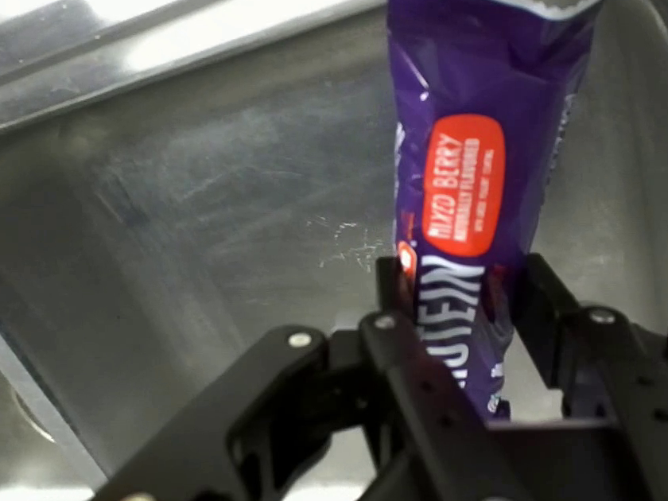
Find the distance between the candy bar located at <477, 180> and the camera.
A. 20 cm B. 13 cm
B
Estimate the distance from the camera to the surface at <298, 333>.
A. 1 cm B. 3 cm C. 6 cm D. 12 cm
D
distance camera the surface at <110, 343>
A. 22 cm B. 40 cm
B
Which is the far one, the surface at <588, 118> or the surface at <434, 161>?
A. the surface at <434, 161> B. the surface at <588, 118>
B
Under 20 cm from the camera, the surface at <318, 434>?
A. No B. Yes
B
